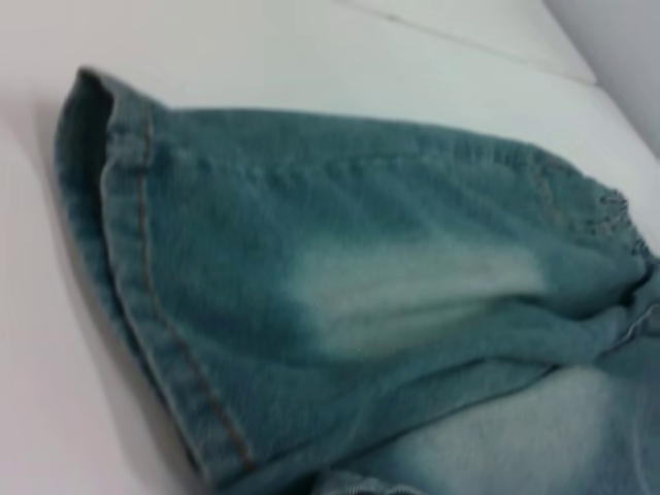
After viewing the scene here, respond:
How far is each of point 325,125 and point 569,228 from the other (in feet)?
0.81

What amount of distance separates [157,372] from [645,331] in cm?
37.2

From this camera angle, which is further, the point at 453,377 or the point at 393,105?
the point at 393,105

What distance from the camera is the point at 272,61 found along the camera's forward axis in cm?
39.0

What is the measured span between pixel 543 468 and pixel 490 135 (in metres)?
0.27

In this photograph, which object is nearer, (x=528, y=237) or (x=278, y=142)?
(x=278, y=142)

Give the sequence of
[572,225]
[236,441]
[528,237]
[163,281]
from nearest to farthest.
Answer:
[236,441]
[163,281]
[528,237]
[572,225]

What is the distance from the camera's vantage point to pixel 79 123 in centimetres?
25.5

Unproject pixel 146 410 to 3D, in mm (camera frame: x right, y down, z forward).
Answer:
(-61, 56, 220)

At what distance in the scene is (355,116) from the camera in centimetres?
41.7

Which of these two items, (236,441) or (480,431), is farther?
(480,431)

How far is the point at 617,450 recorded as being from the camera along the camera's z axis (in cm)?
35.8

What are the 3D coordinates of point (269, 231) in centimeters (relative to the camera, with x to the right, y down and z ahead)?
(-2.6, -1.0, 30.0)

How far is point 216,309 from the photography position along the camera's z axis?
257 millimetres

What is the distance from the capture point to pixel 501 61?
674 mm

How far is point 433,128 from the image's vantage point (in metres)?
0.44

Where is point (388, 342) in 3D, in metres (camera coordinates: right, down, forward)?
(0.032, 0.045, 0.305)

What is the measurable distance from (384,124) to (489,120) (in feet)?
0.62

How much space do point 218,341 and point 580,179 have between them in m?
0.41

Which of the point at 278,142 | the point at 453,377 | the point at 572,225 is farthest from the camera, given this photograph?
the point at 572,225

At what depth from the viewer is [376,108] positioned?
441 mm

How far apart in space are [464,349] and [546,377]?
7.2 centimetres

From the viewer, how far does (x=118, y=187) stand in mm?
253
